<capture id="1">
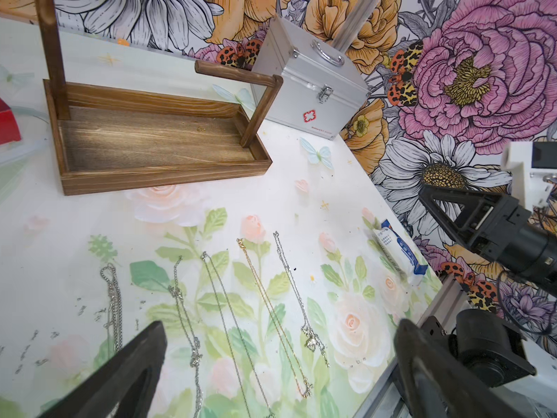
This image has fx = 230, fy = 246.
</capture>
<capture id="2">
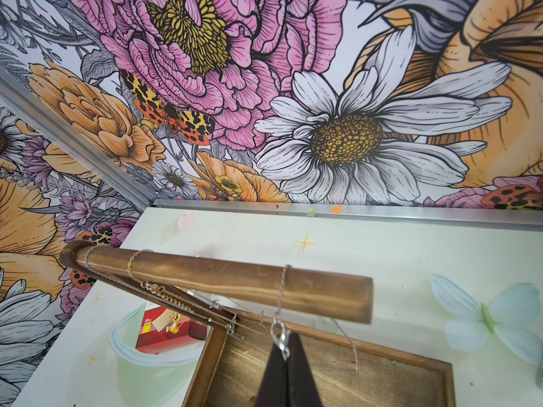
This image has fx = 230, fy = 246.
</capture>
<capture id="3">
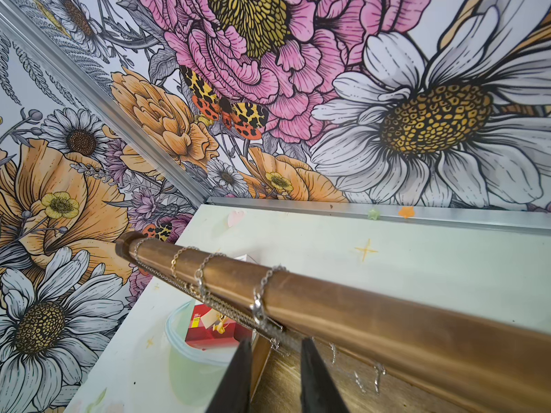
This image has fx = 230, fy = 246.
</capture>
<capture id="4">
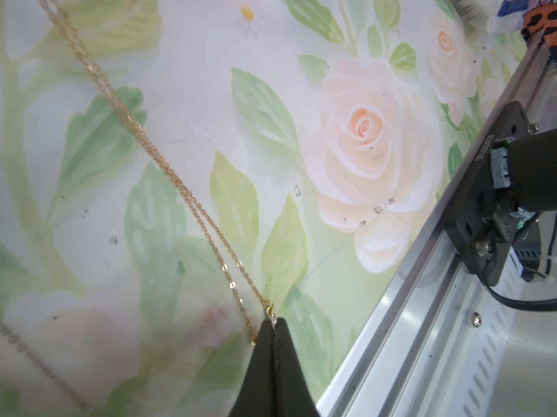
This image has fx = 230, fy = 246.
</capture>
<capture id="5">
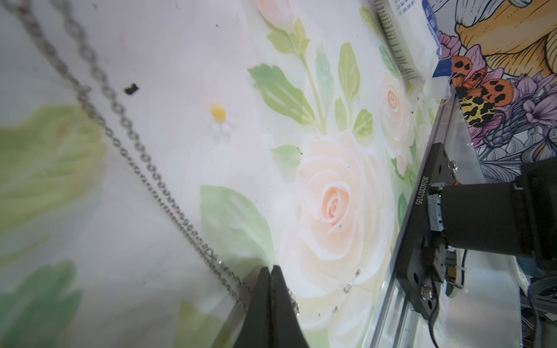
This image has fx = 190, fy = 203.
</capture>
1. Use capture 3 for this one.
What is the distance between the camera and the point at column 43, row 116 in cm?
About 49.8cm.
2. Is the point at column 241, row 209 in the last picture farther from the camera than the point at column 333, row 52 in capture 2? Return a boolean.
False
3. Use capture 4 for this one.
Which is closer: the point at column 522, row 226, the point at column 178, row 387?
The point at column 178, row 387.
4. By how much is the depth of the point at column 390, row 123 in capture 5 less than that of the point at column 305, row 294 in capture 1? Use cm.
17.4cm.
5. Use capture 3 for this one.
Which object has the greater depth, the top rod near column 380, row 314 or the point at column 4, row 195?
The point at column 4, row 195.
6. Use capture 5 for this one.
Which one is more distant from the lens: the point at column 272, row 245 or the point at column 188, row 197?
The point at column 272, row 245.
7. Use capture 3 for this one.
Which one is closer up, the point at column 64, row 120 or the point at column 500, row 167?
The point at column 500, row 167.
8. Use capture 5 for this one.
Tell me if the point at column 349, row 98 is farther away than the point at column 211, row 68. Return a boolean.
True
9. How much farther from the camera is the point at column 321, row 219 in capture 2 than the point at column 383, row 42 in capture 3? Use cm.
19.6cm.
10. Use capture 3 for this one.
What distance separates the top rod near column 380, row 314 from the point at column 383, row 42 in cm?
About 24.2cm.
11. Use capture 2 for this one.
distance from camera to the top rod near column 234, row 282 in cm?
About 11.4cm.
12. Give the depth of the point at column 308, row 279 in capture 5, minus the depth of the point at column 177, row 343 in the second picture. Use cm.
-25.2cm.
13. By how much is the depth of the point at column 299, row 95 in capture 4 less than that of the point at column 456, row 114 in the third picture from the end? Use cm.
10.4cm.
